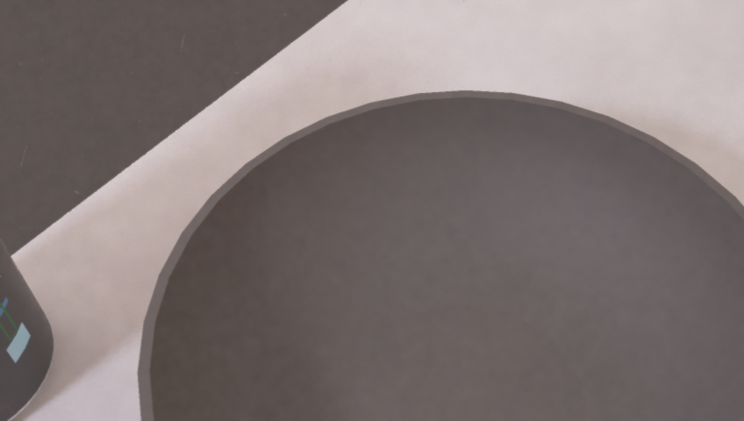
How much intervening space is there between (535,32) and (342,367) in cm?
16.7

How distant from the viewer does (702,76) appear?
0.35 m

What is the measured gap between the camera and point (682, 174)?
0.27m

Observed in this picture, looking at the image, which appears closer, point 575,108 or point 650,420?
point 650,420

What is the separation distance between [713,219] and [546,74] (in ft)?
0.37

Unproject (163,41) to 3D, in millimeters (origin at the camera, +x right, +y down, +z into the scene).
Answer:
(-331, -268, 1486)

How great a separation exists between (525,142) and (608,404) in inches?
3.23

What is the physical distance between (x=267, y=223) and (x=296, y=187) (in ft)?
0.05

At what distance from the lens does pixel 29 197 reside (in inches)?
50.96

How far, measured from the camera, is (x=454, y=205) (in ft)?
0.97

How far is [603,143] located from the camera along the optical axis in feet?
0.92

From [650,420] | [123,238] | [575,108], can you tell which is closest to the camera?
[650,420]

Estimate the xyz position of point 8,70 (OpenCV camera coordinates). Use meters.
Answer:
(-0.567, -0.218, 1.460)

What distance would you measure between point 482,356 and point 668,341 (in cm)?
5.3

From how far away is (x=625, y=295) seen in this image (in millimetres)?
278

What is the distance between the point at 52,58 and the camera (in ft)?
4.83

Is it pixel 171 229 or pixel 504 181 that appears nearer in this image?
pixel 504 181

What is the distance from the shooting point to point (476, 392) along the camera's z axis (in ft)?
0.88

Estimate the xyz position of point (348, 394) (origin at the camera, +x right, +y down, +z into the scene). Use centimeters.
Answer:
(-0.7, 5.3, 27.1)

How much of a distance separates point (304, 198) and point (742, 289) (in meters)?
0.13

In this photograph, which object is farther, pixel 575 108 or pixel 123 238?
pixel 123 238

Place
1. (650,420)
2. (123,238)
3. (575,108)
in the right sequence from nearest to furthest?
(650,420) < (575,108) < (123,238)

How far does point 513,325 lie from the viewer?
0.28 meters
